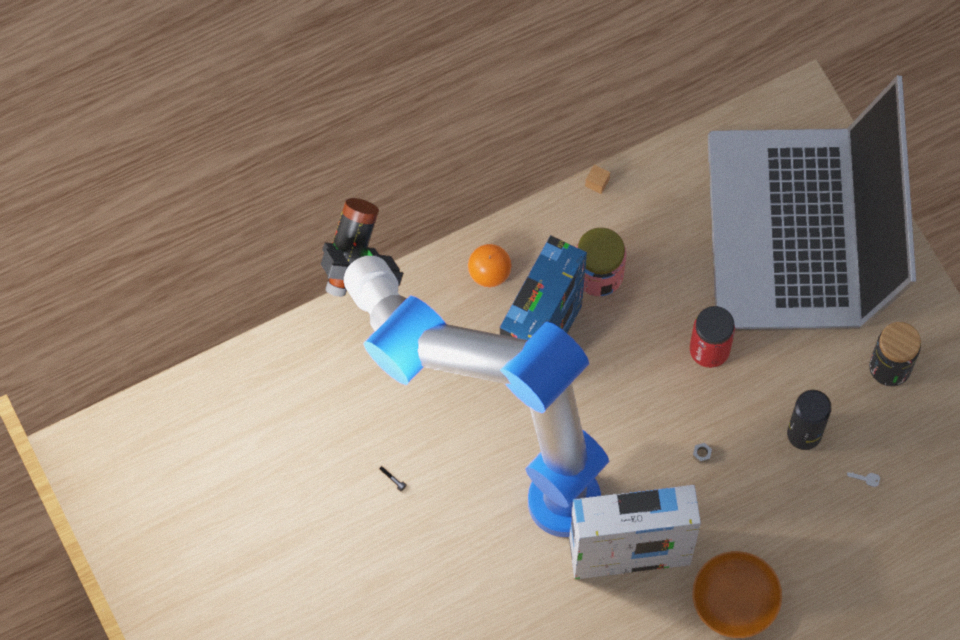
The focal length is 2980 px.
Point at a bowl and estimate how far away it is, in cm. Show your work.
Location: (737, 594)
Endpoints: (693, 594), (781, 594)
Size in pixels = 781 − 693 = 88 px
Actual size ≈ 12.8 cm
Distance from the camera = focal length × actual size ÷ size in pixels = 2980 × 12.8 ÷ 88 = 433.5 cm
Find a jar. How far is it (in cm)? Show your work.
Location: (895, 354)
Endpoints: (875, 346), (915, 361)
Size in pixels = √((915 − 875)² + (361 − 346)²) = 43 px
Actual size ≈ 6.1 cm
Distance from the camera = focal length × actual size ÷ size in pixels = 2980 × 6.1 ÷ 43 = 422.7 cm
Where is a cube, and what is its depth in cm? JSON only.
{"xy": [597, 179], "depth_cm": 457.4}
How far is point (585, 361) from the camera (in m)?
3.948
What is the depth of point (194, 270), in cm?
525.6
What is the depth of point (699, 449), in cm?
445.5
